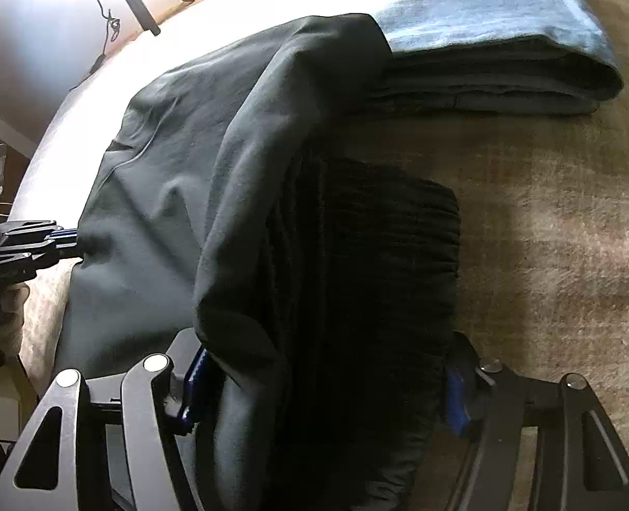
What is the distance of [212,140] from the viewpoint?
0.443 feet

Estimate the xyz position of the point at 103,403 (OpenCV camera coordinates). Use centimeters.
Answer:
(-5.4, 3.9, 6.1)

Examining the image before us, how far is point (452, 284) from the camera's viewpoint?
9.6cm

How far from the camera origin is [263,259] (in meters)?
0.091

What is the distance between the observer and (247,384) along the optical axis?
0.080 meters

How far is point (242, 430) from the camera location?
0.075 m

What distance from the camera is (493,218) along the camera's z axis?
10.1 centimetres

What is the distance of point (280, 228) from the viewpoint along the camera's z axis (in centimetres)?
9.4

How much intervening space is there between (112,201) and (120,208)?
1.4cm

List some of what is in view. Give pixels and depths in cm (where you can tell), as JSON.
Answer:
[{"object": "folded light blue cloth", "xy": [472, 11]}, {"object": "pants", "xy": [191, 182], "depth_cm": 13.5}]

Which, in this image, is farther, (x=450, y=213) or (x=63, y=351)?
(x=63, y=351)

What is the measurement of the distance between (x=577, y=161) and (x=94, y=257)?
26.5cm

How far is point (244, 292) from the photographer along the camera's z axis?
0.275ft

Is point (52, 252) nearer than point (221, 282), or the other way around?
point (221, 282)

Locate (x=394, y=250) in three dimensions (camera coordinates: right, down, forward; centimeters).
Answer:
(2.6, -0.2, 10.3)

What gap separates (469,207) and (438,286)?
0.109 ft

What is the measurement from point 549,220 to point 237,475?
0.131m

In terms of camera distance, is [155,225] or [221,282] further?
[155,225]
